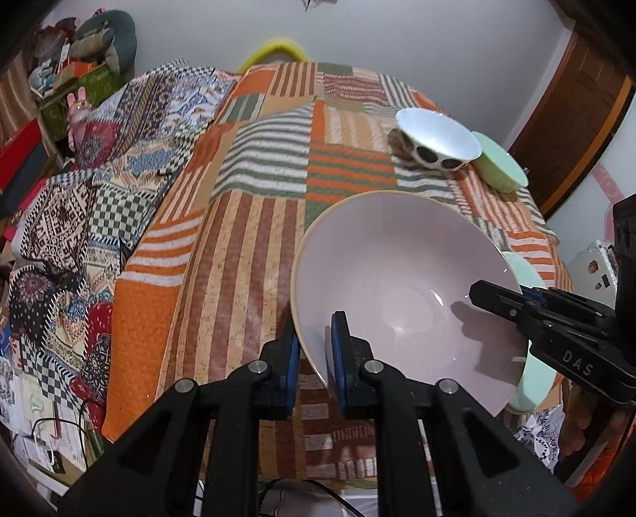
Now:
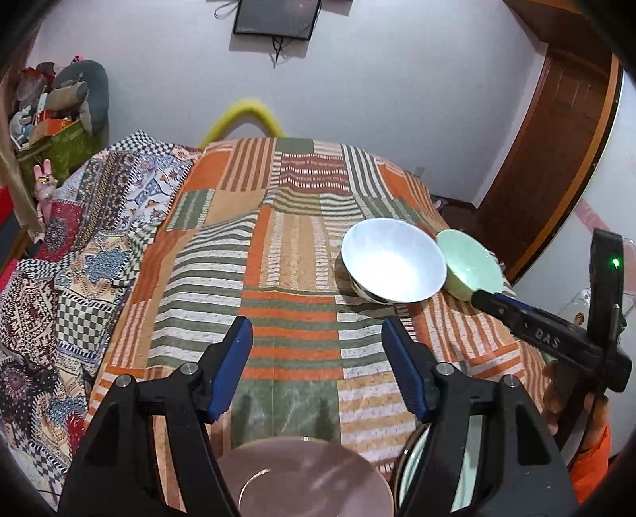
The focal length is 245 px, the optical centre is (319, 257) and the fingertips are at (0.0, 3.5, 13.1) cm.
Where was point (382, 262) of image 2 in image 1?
[430, 135]
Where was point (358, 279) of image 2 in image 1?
[413, 137]
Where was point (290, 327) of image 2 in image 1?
[354, 171]
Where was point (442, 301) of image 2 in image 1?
[478, 182]
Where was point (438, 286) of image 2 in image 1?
[475, 156]
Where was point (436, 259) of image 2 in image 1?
[472, 143]
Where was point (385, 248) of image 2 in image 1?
[431, 130]
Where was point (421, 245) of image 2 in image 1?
[459, 133]
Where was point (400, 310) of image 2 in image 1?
[446, 173]
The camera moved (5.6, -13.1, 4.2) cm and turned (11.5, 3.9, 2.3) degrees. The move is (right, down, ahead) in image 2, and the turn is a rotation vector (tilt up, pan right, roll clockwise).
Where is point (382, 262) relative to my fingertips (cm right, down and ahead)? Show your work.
Same point in image 1: (430, 135)
Lens distortion: too large to triangulate
Depth by eye ≈ 35.4 cm
Right of the camera ≈ 9.3 cm
Down from the camera ≈ 0.8 cm
Offset = (right, down, depth) - fingertips = (9.3, 0.8, 35.4) - (0.0, 3.5, 13.1) = (9.3, -2.7, 22.3) cm
Would the fingertips close on that exact spot? no
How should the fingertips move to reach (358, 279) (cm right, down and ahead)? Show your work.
Same point in image 1: (413, 137)
Lens distortion: too large to triangulate
Depth by eye ≈ 28.1 cm
Right of the camera = (x - centre x) * depth / focal length = (358 - 319) * 28.1 / 245 = 4.5 cm
Down from the camera = (y - centre y) * depth / focal length = (279 - 257) * 28.1 / 245 = 2.5 cm
Offset = (right, down, depth) - fingertips = (4.5, 2.5, 28.1) - (0.0, 3.5, 13.1) = (4.5, -1.0, 15.0) cm
Would the fingertips close on that exact spot? no
